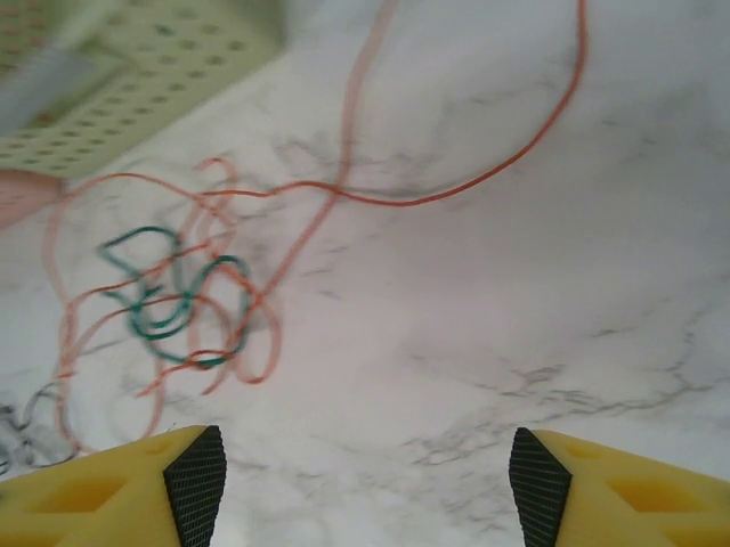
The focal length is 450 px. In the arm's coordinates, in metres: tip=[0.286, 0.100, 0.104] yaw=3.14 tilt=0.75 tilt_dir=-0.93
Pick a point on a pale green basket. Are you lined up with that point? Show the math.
Pale green basket: pixel (163, 56)
Where the gripper would land if it went straight down: (487, 394)
Gap right in the image ≈ -0.133 m
Gap up in the image ≈ 0.155 m
Image right, in the arm's axes = (cos(yaw), sin(yaw)) = (cos(3.14), sin(3.14)) = (-1.000, 0.002)
Image up, in the arm's axes = (-sin(yaw), cos(yaw)) = (-0.002, -1.000)
Move = gap right × image right + gap up × image up = -0.133 × (-1.000, 0.002) + 0.155 × (-0.002, -1.000) = (0.133, -0.155) m
New position = tip + move = (0.286, 0.100) + (0.133, -0.155) = (0.419, -0.055) m
Length of the move = √(0.133² + (-0.155)²) = 0.204 m
Lined up (within 0.02 m)? 0.204 ≥ 0.02, so no
